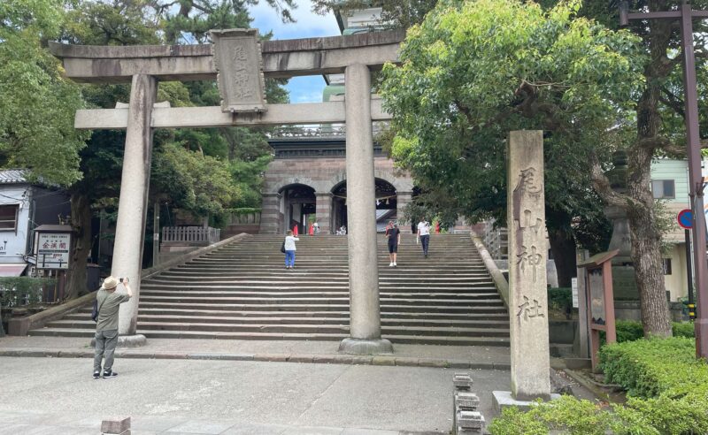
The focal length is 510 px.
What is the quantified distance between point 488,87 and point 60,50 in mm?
10105

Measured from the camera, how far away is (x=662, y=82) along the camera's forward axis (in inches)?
349

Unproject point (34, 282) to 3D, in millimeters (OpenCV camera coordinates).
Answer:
(-9951, 2023, 15875)

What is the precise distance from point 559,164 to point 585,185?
2.27m

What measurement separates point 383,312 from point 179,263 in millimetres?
9078

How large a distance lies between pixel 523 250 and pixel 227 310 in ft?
33.2

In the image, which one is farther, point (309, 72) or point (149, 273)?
point (149, 273)

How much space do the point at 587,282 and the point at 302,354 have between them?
571 cm

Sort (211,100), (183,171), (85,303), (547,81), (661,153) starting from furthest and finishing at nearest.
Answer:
1. (211,100)
2. (183,171)
3. (85,303)
4. (661,153)
5. (547,81)

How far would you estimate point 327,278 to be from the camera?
16.9 meters

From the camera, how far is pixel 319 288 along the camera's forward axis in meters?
15.8

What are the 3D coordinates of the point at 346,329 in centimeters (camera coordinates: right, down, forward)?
(-19, 277, 1265)

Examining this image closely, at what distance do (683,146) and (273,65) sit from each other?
8.35 meters

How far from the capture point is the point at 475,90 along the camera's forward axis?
6.82 meters

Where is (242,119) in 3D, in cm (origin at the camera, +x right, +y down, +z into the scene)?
(-253, -221, 1153)

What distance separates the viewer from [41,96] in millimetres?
10930

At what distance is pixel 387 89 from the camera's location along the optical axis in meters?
8.63

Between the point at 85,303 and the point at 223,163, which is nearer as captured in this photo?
the point at 85,303

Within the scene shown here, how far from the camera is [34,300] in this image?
1587 centimetres

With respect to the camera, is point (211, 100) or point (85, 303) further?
point (211, 100)

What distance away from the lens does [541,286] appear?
609 cm

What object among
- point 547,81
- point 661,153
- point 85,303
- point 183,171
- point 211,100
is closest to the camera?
point 547,81

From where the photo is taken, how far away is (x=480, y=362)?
967 centimetres
